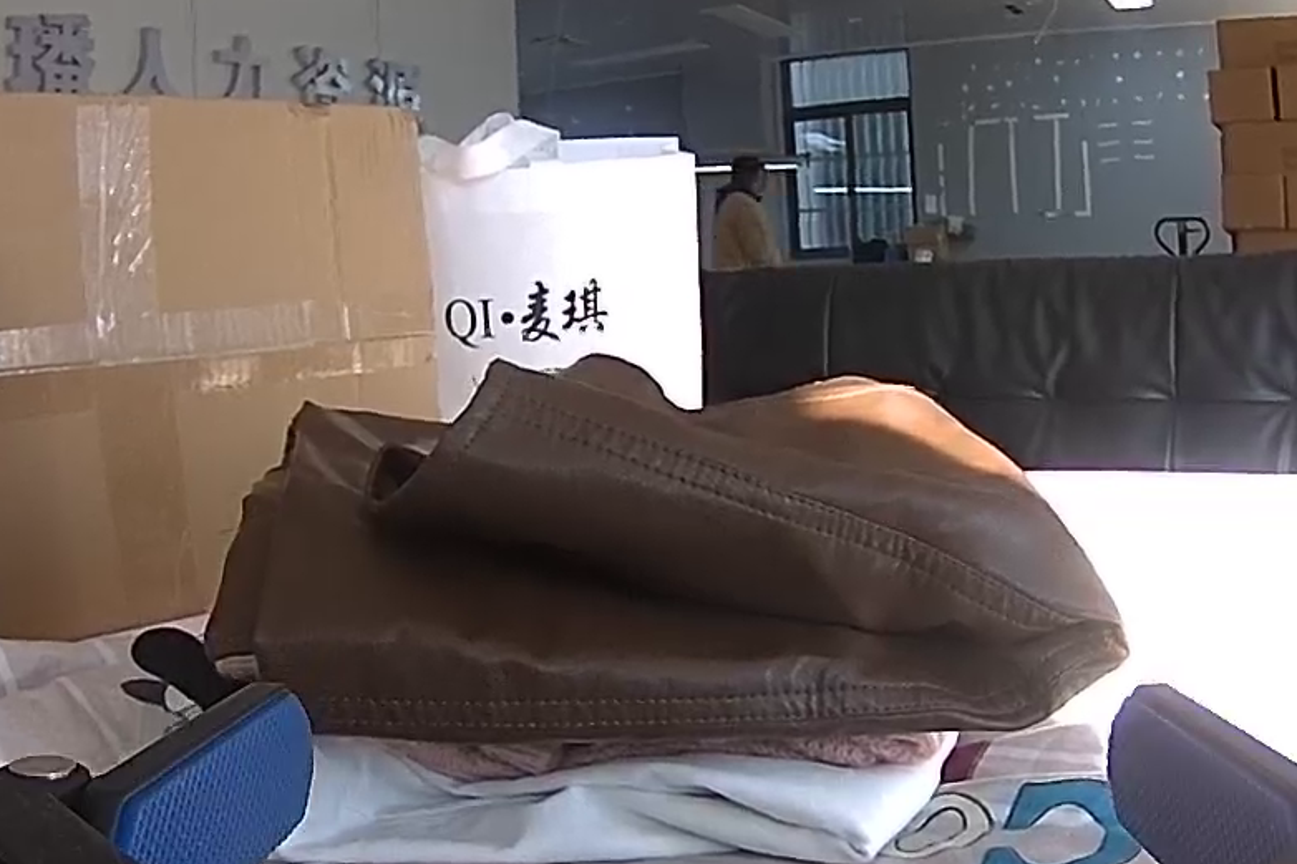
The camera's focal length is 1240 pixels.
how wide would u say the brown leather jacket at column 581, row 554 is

approx. 8.7 cm

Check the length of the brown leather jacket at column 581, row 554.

approx. 23.7 cm

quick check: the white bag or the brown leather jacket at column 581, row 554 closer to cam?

the brown leather jacket

